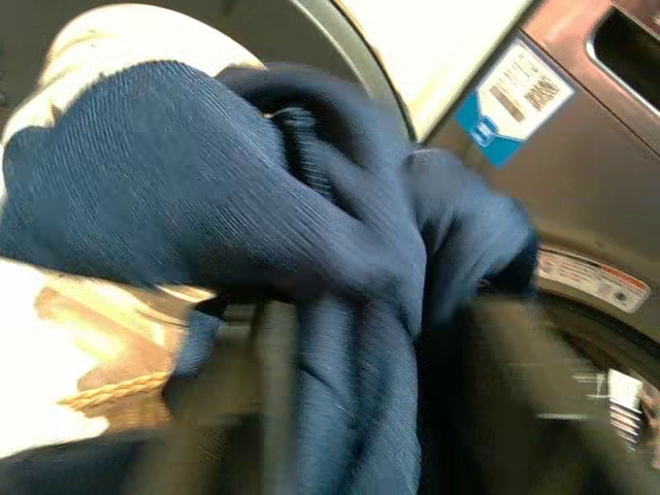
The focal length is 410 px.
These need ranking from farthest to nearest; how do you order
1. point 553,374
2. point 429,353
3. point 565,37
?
point 565,37
point 429,353
point 553,374

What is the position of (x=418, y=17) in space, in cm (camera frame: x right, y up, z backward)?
(6.6, 16.8, -28.8)

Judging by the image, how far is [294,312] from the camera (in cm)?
8.2

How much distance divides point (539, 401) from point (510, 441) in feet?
0.034

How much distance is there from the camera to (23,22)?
0.309 m

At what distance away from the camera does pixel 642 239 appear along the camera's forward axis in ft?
0.845

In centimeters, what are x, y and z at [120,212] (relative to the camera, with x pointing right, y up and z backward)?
(-4.0, 0.7, -7.8)

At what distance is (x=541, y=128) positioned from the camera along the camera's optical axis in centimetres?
28.8

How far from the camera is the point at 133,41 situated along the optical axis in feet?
0.969

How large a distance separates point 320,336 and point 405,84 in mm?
290

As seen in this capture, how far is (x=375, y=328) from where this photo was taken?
0.082 meters

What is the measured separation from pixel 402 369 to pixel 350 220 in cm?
3.2

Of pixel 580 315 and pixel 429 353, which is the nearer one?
pixel 429 353

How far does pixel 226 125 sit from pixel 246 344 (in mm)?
41

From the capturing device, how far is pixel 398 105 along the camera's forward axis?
0.293 meters

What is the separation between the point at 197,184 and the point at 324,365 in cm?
4.2

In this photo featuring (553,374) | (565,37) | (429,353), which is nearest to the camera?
(553,374)

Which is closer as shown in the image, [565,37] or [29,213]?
[29,213]

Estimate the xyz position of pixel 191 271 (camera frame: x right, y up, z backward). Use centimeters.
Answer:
(-2.8, -0.4, -8.3)

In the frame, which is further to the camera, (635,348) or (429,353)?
(635,348)

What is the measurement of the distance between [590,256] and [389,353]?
26.9cm

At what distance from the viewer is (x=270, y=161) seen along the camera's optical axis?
0.078m

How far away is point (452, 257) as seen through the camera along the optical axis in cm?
8.6
